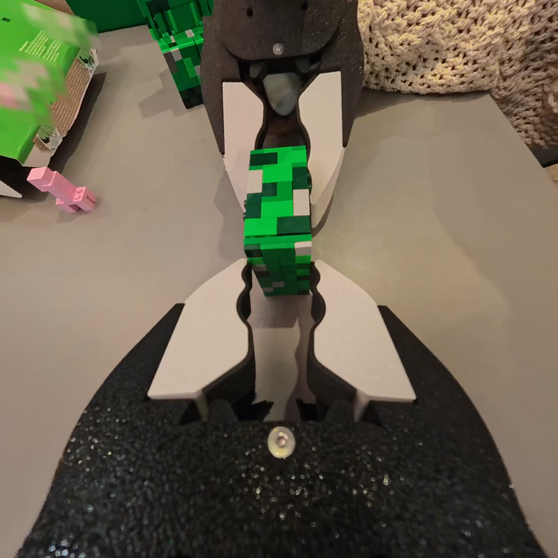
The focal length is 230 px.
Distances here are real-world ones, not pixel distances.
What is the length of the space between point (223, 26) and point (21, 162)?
0.207 metres

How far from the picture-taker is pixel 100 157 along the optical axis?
0.246m

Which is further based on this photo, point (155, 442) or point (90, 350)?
point (90, 350)

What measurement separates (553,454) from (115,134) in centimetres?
42.9

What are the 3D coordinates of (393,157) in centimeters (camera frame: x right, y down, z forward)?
(10.1, -10.8, 20.8)

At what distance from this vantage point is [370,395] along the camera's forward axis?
2.45 inches

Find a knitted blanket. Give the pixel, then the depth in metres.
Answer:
(452,45), 0.204 metres

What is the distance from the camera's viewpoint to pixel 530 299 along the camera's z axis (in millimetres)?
149

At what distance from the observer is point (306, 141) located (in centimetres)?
15.7

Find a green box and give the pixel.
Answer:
[33,90]

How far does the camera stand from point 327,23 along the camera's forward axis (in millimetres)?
130

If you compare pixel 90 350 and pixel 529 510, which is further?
pixel 90 350

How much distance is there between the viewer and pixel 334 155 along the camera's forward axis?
0.502 ft

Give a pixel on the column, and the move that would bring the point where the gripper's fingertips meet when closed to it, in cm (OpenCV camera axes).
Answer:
[277, 193], offset (-0.1, -3.5, -2.3)

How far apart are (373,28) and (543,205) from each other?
0.616 ft

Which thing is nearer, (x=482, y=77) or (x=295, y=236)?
(x=295, y=236)

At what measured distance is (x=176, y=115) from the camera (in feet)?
0.864

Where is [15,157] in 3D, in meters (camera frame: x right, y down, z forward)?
(-0.222, -0.103, 0.198)

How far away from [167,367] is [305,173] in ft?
0.361

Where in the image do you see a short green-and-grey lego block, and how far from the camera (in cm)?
(280, 271), 13.0 cm

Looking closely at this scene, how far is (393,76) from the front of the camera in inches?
8.96

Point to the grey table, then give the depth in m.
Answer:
(423, 241), 0.172 m
